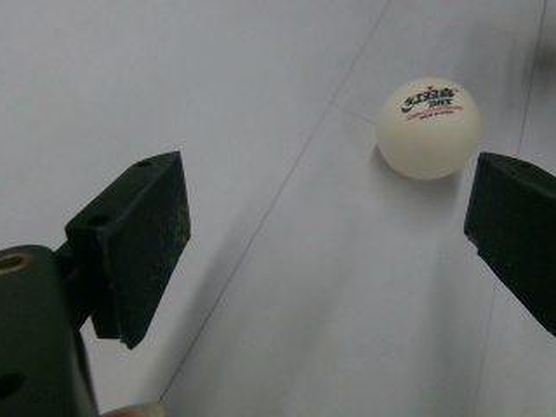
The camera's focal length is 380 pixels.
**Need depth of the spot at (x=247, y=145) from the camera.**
About 15.9 cm from the camera.

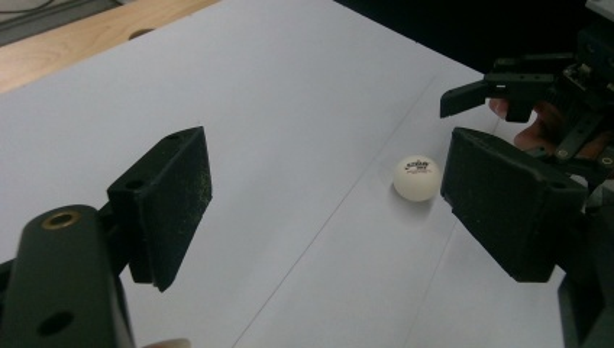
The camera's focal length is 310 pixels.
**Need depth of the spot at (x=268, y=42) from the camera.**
About 39.9 cm from the camera.

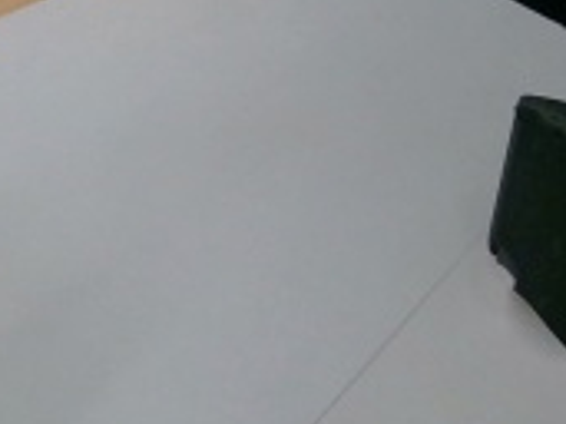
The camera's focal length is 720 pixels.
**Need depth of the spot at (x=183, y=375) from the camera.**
About 29.6 cm from the camera.

